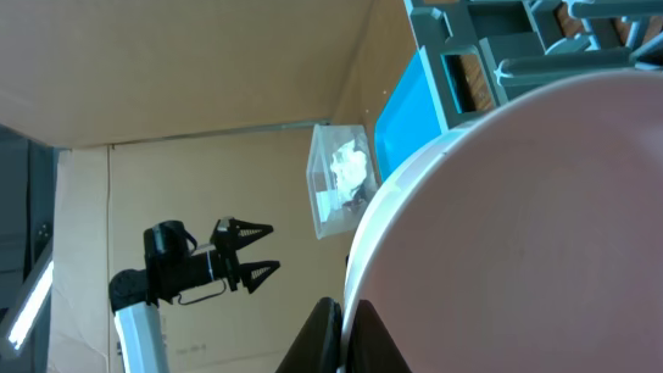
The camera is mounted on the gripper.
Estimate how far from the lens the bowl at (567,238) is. 12.0 cm from the camera.
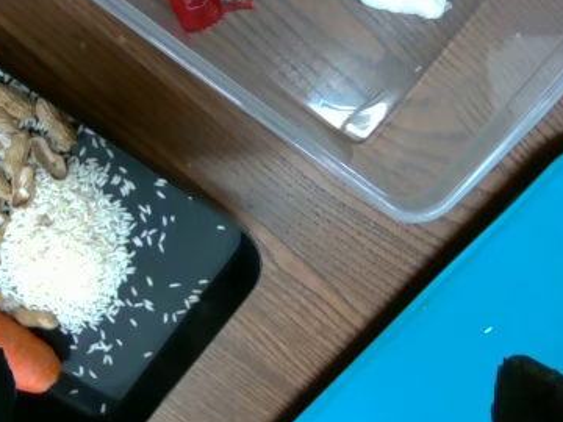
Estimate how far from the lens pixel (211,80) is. 18.8 cm from the camera.
